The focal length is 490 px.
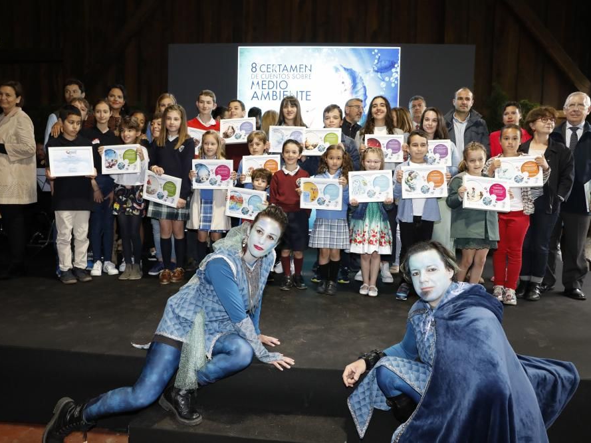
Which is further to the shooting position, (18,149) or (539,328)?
(18,149)

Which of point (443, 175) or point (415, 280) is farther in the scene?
point (443, 175)

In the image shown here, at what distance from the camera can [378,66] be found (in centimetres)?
734

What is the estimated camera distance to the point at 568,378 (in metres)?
2.14

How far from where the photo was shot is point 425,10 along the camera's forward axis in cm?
806

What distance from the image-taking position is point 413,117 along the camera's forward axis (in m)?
5.38

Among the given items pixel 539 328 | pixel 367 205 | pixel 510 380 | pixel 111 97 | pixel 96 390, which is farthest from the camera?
pixel 111 97

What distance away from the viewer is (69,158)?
3.94 meters

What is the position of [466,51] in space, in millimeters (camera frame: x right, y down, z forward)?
(2515, -2506, 7193)

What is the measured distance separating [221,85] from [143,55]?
2068 mm

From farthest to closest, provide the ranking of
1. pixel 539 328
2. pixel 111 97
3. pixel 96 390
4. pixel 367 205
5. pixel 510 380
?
pixel 111 97 → pixel 367 205 → pixel 539 328 → pixel 96 390 → pixel 510 380

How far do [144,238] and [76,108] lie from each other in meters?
1.65

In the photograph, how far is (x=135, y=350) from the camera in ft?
8.71

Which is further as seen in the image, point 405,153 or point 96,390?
point 405,153

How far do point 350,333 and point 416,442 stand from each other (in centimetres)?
117

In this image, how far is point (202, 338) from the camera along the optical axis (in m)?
2.31

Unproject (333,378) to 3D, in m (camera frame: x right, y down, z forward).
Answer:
(0.20, 0.82, 2.53)

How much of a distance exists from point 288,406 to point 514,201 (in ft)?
7.85

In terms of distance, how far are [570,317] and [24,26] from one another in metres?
9.63

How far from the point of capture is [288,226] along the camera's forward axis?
13.4 ft

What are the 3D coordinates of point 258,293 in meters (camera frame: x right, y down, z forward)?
(-0.20, 0.38, 2.59)

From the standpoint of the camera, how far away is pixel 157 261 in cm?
492

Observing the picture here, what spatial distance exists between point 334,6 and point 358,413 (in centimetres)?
743
